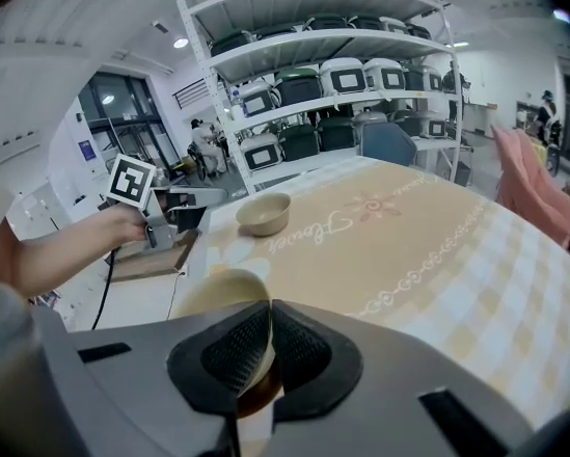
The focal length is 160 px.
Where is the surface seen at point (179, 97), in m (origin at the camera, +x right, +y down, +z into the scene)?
(-4.233, -5.408, 4.369)

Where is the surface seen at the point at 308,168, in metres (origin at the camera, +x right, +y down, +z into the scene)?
(0.168, -0.408, 1.031)

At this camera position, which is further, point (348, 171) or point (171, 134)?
point (171, 134)

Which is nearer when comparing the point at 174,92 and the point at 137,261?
the point at 137,261

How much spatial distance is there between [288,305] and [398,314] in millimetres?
141

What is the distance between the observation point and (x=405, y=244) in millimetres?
213

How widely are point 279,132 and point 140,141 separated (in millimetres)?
5273

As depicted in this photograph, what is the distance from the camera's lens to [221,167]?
3340mm

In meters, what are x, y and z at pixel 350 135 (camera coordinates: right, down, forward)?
(0.514, -0.707, 1.060)

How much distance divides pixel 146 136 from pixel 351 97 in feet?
20.00

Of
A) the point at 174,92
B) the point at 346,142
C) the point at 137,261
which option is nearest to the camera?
the point at 346,142

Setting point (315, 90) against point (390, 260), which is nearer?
point (390, 260)

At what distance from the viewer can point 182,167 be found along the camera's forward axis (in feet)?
15.13

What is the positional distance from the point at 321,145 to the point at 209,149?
2.91 metres

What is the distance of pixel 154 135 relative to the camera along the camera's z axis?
3.86 m

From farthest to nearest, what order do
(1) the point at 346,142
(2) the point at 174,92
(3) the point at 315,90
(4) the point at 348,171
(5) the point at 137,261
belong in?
(2) the point at 174,92
(5) the point at 137,261
(1) the point at 346,142
(3) the point at 315,90
(4) the point at 348,171

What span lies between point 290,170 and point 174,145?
6.50 meters

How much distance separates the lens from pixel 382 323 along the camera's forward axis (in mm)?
145

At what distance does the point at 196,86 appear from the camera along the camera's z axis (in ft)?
14.03

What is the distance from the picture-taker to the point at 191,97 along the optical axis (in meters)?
4.48

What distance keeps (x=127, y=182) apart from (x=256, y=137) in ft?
3.53

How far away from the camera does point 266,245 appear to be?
0.29 metres

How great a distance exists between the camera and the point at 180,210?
233 millimetres
